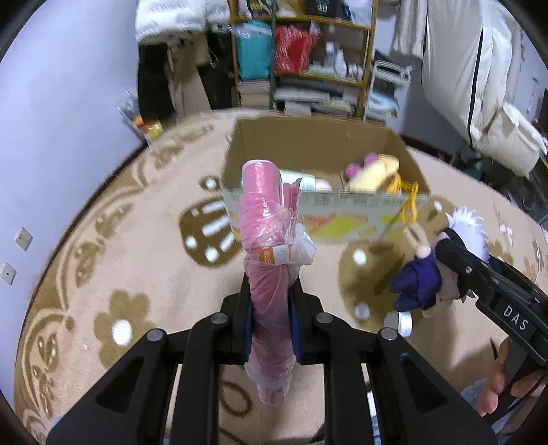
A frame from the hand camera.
What is the distance between the camera and the cardboard box near (308, 143) in meters? -> The cardboard box near (308, 143) sits about 0.308 m away.
How far away does the cluttered wooden shelf near (337, 77) sit from the point where this was shot in meters? -> About 0.840 m from the camera.
Compute the depth of the point at (236, 161) in camera coordinates. [meters] -> Looks like 0.266 m.
I want to know how far the point at (238, 138) is from the camera. [meters] -> The point at (238, 138) sits about 0.273 m away.
